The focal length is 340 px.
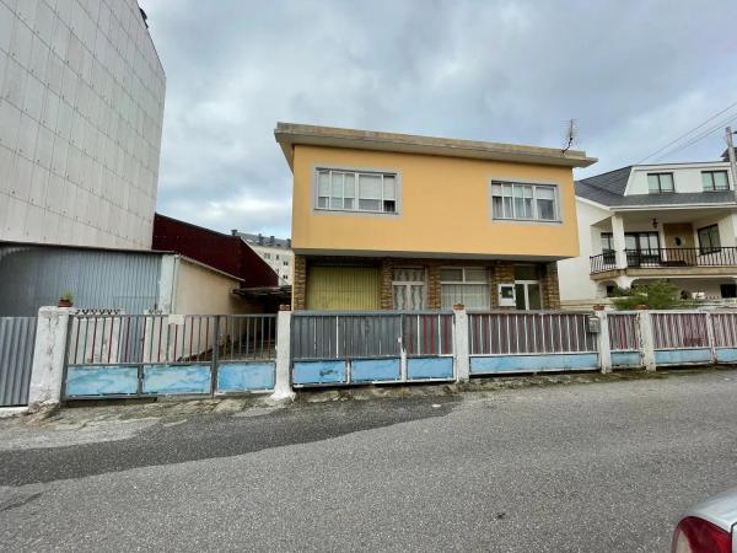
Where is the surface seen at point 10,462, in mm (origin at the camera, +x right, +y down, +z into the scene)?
(-4362, 2267, 4090)

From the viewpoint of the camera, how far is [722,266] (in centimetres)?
1783

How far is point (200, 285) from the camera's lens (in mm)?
11062

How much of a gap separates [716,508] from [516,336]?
719cm

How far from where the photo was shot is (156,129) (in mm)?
15828

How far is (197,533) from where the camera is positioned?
267 cm

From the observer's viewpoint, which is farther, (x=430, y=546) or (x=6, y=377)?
(x=6, y=377)

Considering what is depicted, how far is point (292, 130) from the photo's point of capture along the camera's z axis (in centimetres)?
998

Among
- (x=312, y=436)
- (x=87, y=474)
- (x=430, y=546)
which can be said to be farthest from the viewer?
(x=312, y=436)

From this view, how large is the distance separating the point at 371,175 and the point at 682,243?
21.5m

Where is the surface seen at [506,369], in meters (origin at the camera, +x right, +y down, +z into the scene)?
(3.29, 2.21, 7.99)

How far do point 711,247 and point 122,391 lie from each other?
91.8 feet

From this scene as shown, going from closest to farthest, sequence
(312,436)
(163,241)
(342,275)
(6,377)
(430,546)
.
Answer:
(430,546), (312,436), (6,377), (342,275), (163,241)

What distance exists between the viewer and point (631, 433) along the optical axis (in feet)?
15.1

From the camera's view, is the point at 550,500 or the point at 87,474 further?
the point at 87,474

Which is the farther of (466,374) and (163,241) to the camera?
(163,241)

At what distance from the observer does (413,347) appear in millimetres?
7559

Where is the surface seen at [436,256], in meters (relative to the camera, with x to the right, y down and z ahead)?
(2.30, -0.68, 11.30)

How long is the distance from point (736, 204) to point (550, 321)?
18317 mm

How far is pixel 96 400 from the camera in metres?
6.35

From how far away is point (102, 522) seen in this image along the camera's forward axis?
2.83 m

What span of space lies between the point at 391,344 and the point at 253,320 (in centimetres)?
300

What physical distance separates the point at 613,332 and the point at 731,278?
16.1 meters
